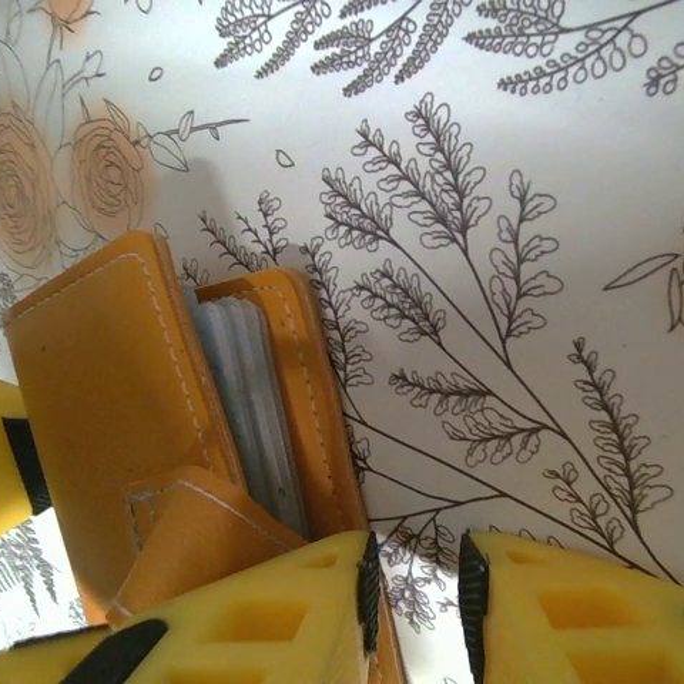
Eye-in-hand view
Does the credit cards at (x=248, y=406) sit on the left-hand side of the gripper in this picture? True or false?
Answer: true
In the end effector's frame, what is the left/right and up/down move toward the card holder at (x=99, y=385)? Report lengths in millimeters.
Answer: left: 58 mm, up: 22 mm
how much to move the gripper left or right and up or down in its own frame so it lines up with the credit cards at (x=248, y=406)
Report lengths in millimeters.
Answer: left: 30 mm, up: 21 mm
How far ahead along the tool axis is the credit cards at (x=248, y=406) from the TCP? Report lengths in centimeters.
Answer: approximately 1.3 cm
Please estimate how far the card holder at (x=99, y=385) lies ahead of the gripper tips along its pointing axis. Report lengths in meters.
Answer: approximately 0.018 m
